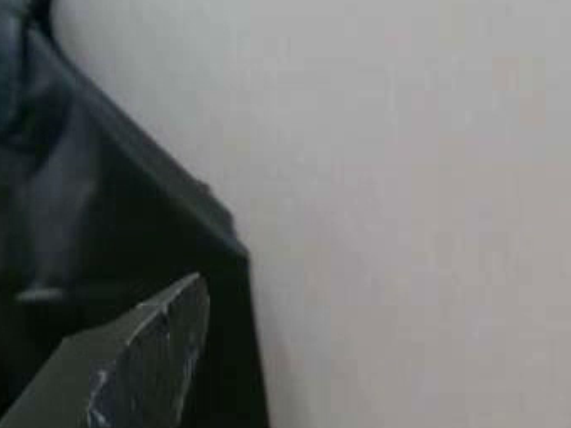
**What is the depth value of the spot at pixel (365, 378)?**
In camera coordinates, the spot at pixel (365, 378) has a depth of 15.2 in.

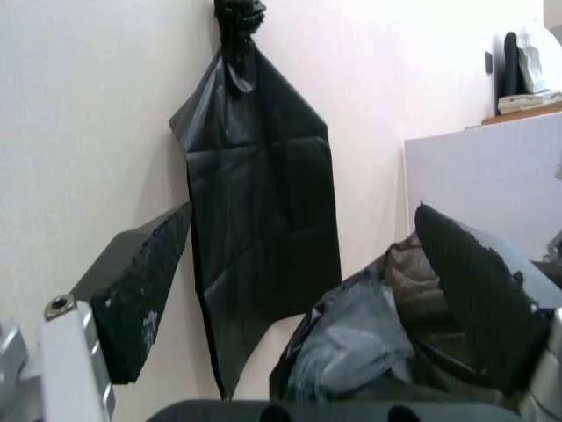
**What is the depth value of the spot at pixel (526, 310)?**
In camera coordinates, the spot at pixel (526, 310) has a depth of 2.8 in.

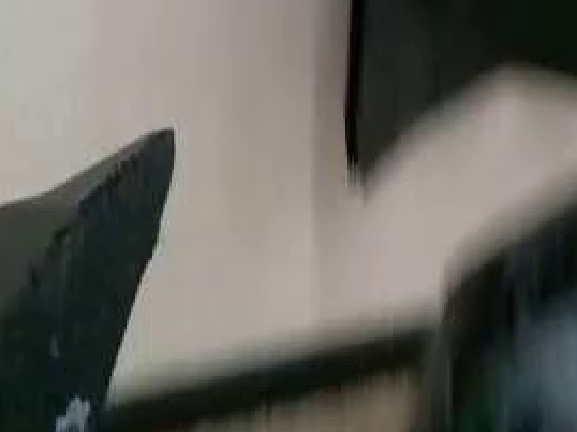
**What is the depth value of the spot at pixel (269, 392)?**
In camera coordinates, the spot at pixel (269, 392) has a depth of 21.9 in.

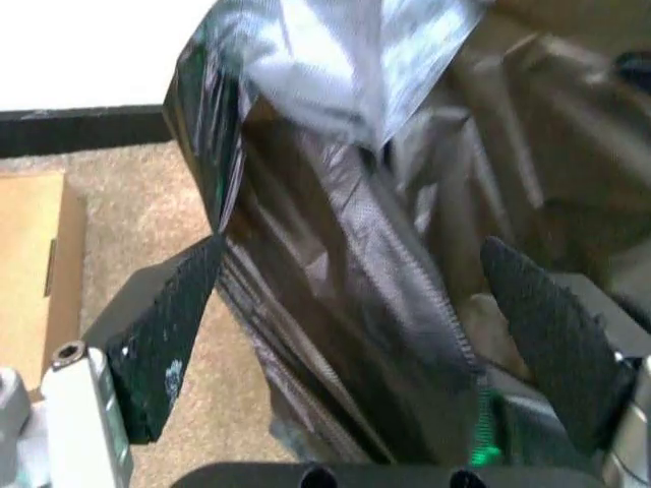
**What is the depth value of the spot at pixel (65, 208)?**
In camera coordinates, the spot at pixel (65, 208) has a depth of 14.4 in.

